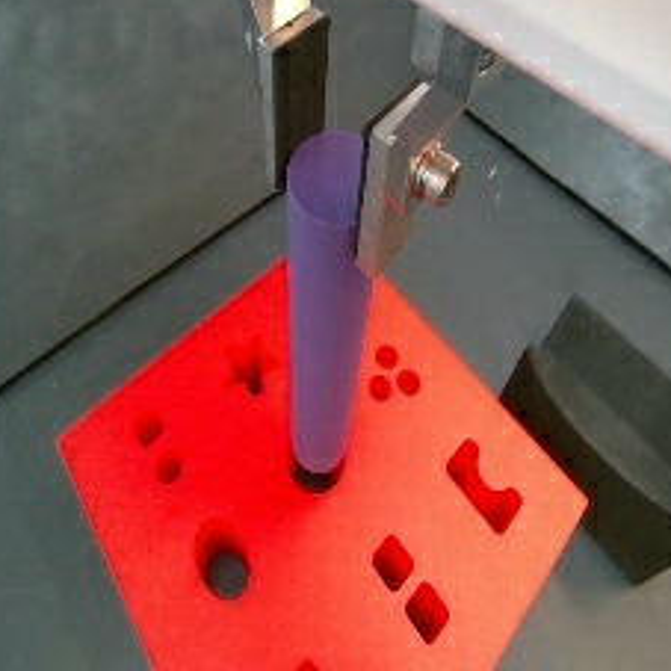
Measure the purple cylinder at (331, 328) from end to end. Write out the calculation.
Actual span ≈ 14.0 cm
Opposite edges: (326, 134), (335, 465)
Apparent span = √((335 − 326)² + (465 − 134)²) = 331 px
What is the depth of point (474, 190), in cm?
47.6
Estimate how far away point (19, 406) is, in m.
0.344
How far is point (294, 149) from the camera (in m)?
0.151
